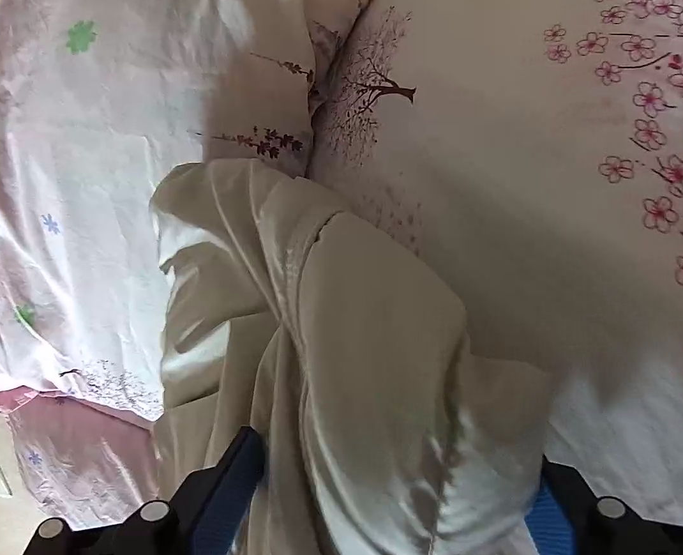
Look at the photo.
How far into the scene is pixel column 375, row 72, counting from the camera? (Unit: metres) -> 0.217
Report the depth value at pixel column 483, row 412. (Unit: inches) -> 2.9
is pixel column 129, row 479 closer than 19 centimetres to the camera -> No.
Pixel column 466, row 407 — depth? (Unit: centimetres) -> 7.4
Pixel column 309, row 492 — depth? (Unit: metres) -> 0.089
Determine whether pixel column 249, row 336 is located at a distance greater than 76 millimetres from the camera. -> Yes.
